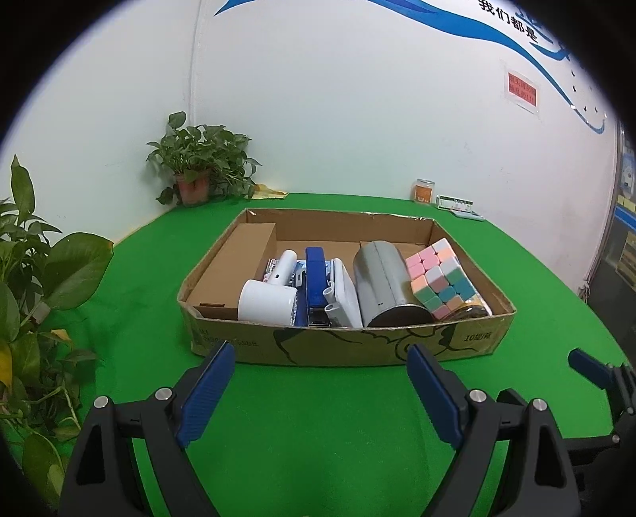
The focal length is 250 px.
(1) The shallow cardboard box at (345, 346) — depth? I need it in metres. Round it. Answer absent if you can't see it.
Solution: Roughly 0.27 m.
(2) Find a small orange jar and give the pixel. Answer absent if you can't see it.
Solution: (423, 191)
(3) how far between pixel (382, 74) and pixel (231, 98)
I need it in metres. Round it.
Solution: Roughly 0.66 m.
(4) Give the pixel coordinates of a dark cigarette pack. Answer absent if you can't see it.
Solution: absent
(5) Locate the pastel puzzle cube and estimate the distance from the camera (metres). Answer absent if you can't see it.
Solution: (441, 278), 0.23 m
